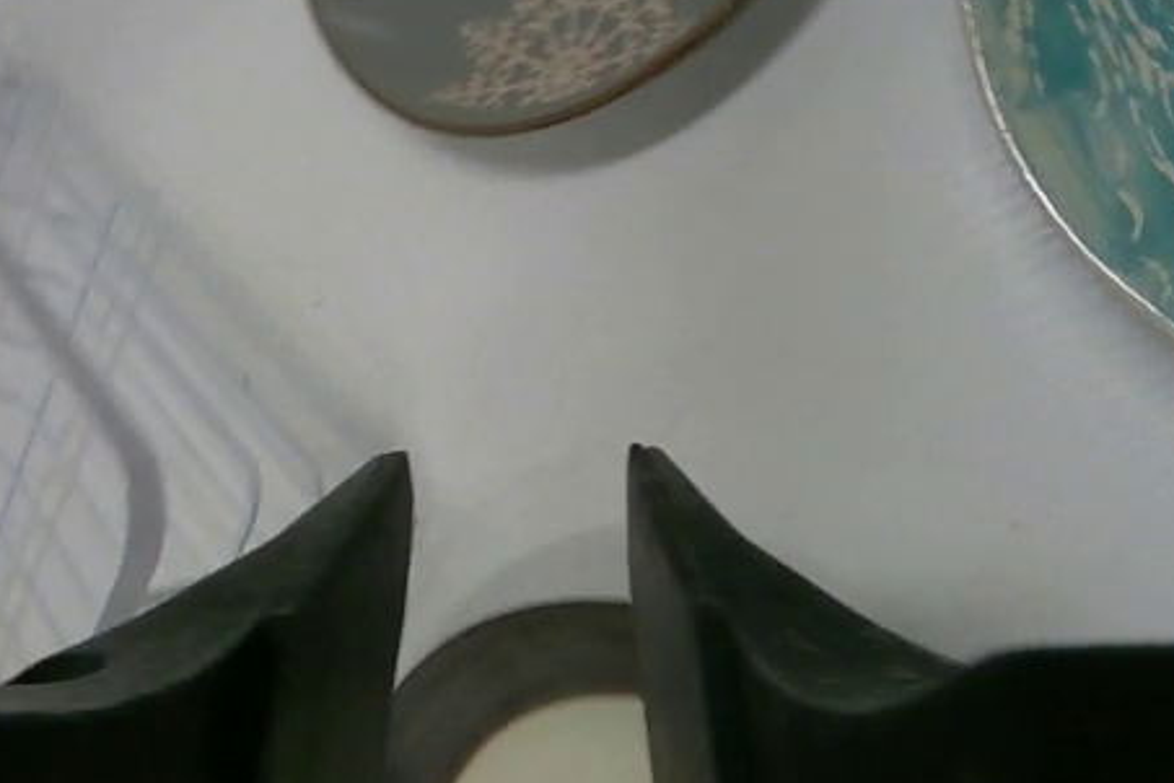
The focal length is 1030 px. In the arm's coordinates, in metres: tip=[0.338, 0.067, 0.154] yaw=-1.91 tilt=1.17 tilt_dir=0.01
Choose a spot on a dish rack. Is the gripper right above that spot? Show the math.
Dish rack: at (16, 426)
Going straight down, the gripper lands at: (856, 489)
Gap right in the picture ~ -0.410 m
Gap up in the picture ~ 0.042 m
Picture right, in the arm's axes = (cos(yaw), sin(yaw)) = (cos(-1.91), sin(-1.91)) = (-0.333, -0.943)
Picture up, in the arm's axes = (-sin(yaw), cos(yaw)) = (0.943, -0.333)
Move = gap right * picture right + gap up * picture up = -0.410 * (-0.333, -0.943) + 0.042 * (0.943, -0.333) = (0.176, 0.373) m
Goal = tip + move = (0.338, 0.067) + (0.176, 0.373) = (0.514, 0.440) m
Length of the move = sqrt(0.176**2 + 0.373**2) = 0.412 m
Lined up (within 0.02 m)? 0.412 >= 0.02, so no
